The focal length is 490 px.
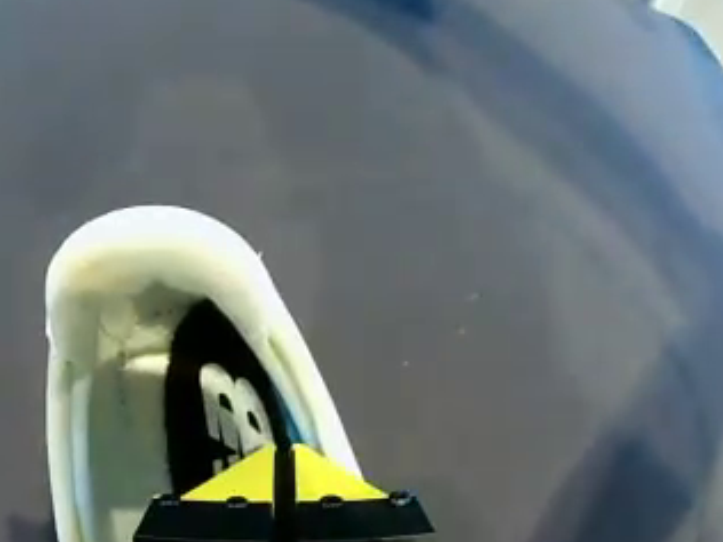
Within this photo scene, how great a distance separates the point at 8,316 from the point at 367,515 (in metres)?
0.177

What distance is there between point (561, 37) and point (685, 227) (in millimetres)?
191

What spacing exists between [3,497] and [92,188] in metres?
0.147

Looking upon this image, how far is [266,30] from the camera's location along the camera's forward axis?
265mm

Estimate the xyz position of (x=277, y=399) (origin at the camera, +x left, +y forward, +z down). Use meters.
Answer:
(0.020, 0.116, 0.032)

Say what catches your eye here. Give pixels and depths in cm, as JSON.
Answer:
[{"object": "shoe", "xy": [97, 415], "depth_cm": 10.1}, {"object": "dark insole", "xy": [225, 401], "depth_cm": 11.8}]

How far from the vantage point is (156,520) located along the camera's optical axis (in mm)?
65

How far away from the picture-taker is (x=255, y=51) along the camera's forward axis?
0.841ft

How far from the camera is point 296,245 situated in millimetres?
220

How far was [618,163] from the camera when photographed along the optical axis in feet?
1.059

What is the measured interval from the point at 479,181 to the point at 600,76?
210mm

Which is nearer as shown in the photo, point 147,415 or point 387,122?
point 147,415

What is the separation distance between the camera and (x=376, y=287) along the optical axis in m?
0.225

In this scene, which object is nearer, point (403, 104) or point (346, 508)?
point (346, 508)

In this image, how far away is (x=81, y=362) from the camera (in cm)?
9.6

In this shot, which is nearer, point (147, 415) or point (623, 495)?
point (147, 415)

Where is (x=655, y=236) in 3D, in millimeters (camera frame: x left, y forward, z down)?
(-217, 308, -23)

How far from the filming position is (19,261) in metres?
0.176
